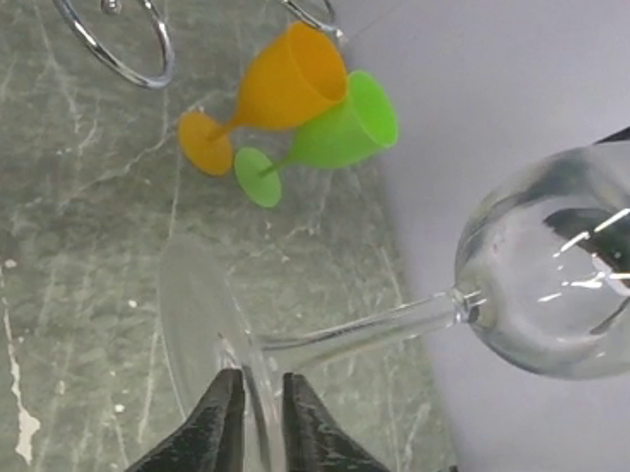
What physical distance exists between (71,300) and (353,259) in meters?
0.424

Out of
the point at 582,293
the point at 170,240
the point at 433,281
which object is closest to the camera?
the point at 582,293

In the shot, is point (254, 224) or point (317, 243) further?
point (317, 243)

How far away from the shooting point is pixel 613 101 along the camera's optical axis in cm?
85.3

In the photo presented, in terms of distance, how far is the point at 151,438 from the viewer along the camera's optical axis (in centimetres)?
53.3

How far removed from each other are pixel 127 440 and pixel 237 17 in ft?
1.867

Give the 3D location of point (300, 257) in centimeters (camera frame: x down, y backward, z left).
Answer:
(2.6, -78.7, 1.8)

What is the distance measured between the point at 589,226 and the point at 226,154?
1.976 feet

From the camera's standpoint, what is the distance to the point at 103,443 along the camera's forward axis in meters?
0.498

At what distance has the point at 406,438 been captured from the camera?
813 millimetres

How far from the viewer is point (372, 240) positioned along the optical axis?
3.048ft

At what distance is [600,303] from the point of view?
173 millimetres

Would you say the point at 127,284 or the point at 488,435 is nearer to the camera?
the point at 127,284

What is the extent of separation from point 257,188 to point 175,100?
5.20 inches

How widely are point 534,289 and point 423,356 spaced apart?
757 millimetres

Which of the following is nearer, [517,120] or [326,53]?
[326,53]

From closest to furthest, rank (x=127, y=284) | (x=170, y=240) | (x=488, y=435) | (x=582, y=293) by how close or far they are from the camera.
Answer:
1. (x=582, y=293)
2. (x=127, y=284)
3. (x=170, y=240)
4. (x=488, y=435)

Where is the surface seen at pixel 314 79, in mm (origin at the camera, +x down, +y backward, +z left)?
(-153, -679, 2)

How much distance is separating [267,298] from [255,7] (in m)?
0.424

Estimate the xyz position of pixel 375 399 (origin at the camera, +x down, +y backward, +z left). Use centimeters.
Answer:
(19.7, -79.5, -7.3)

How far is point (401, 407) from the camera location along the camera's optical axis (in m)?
0.832

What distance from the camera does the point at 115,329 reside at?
54.9 centimetres

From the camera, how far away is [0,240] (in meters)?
0.499
